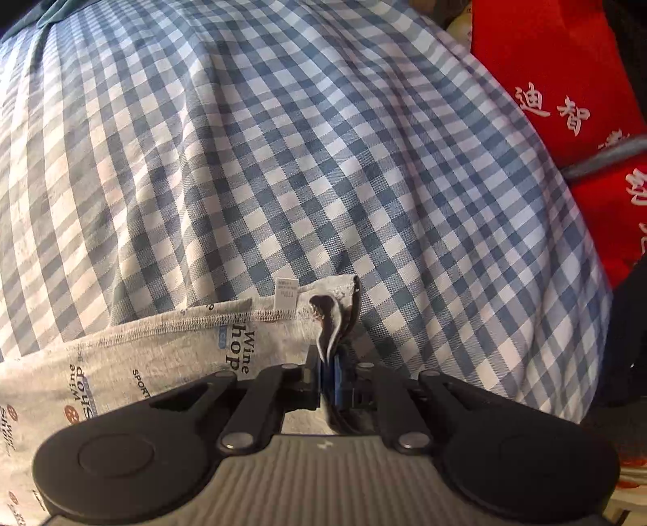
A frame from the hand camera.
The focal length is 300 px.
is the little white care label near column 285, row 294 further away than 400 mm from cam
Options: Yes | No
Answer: No
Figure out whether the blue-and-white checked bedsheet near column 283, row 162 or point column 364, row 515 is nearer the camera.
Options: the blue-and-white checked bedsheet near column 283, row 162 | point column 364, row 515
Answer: point column 364, row 515
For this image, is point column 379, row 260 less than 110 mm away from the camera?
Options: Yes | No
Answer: No
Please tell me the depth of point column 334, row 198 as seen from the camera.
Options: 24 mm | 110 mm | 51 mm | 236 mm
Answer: 236 mm
